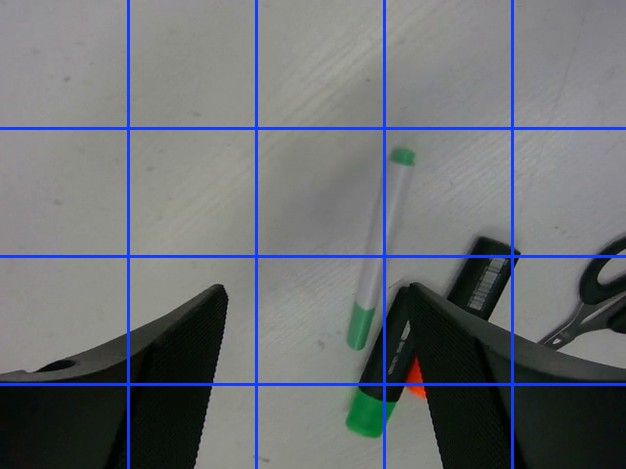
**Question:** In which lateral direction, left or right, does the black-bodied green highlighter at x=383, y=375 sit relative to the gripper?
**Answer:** right

